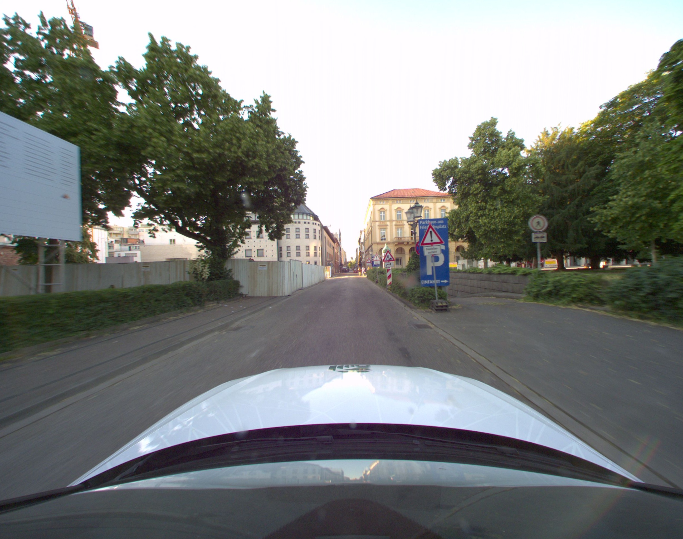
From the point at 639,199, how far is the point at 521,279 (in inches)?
404

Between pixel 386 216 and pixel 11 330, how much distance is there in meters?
58.4

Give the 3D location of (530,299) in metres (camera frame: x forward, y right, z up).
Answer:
(9.44, 6.80, -1.17)

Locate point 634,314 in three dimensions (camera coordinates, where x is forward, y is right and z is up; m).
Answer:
(6.07, 6.86, -1.09)

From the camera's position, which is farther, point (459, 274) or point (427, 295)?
point (459, 274)

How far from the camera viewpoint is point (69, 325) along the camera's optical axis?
566 centimetres

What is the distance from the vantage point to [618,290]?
6.35m

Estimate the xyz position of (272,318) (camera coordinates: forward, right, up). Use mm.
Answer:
(8345, -2413, -1632)

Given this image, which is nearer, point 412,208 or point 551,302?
point 551,302

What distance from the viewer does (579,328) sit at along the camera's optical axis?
5309 millimetres

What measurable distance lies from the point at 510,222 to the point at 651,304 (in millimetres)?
15446

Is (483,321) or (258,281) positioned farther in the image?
(258,281)

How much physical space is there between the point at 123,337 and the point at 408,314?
7608 millimetres

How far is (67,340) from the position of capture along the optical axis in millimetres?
5567

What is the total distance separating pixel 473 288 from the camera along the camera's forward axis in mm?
14932

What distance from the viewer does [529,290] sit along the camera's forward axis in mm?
9772

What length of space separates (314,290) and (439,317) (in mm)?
12212

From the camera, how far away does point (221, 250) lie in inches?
536

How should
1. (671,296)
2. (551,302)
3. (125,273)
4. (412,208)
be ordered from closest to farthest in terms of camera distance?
(671,296)
(551,302)
(412,208)
(125,273)

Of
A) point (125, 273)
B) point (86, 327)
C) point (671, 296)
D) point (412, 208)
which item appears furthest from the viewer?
point (125, 273)

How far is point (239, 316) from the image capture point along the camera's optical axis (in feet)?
27.7

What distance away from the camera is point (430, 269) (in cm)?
978

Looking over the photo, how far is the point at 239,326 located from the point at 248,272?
752 centimetres
